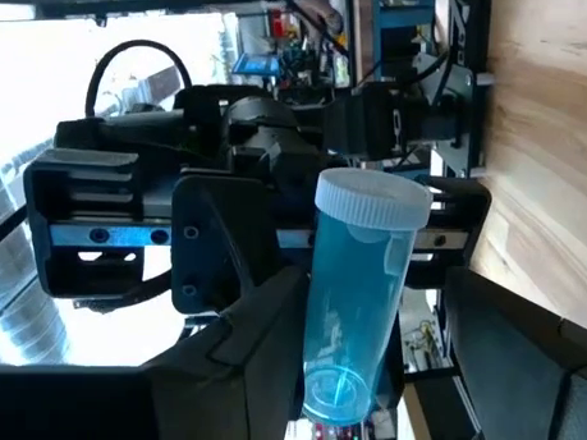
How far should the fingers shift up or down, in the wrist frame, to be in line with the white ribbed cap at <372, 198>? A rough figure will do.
up: 3 cm
